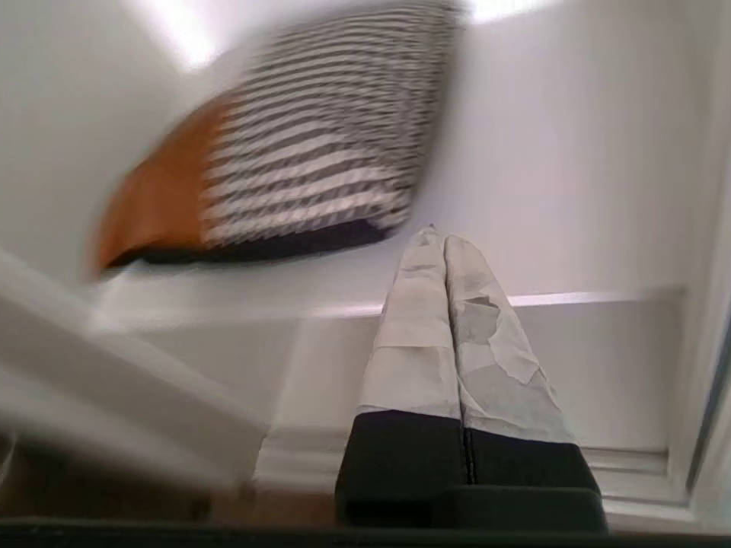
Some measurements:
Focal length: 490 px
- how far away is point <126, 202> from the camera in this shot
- It's about 534 mm away.
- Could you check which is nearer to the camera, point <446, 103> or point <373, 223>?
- point <373, 223>
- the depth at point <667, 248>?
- The depth is 388 mm.
